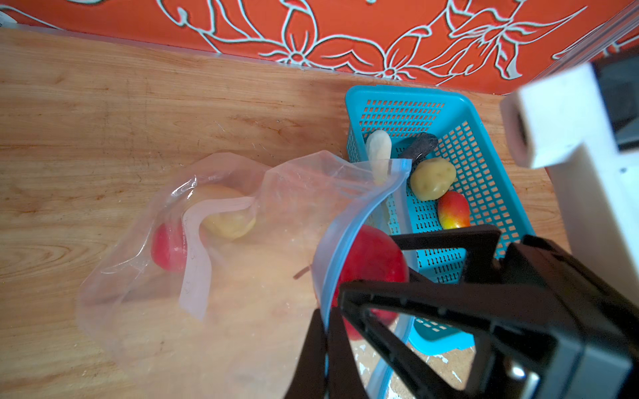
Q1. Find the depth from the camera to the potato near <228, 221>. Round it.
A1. 31 cm

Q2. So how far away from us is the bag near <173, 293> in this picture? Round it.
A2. 29 cm

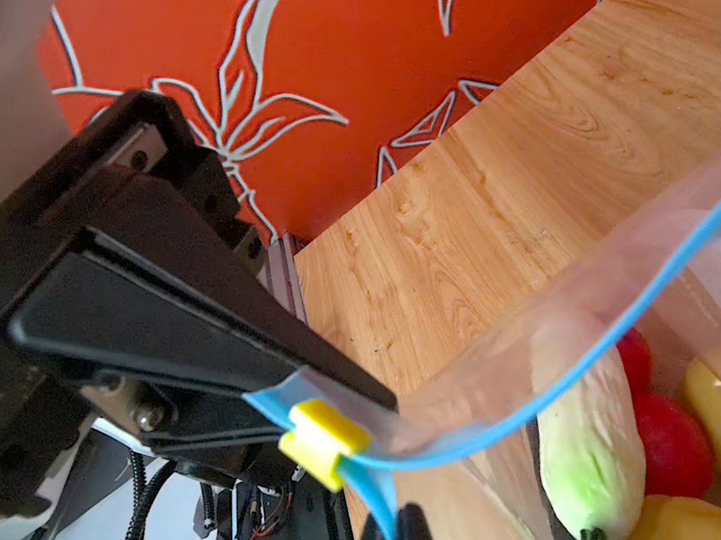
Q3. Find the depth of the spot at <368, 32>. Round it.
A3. 57 cm

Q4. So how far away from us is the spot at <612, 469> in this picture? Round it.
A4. 21 cm

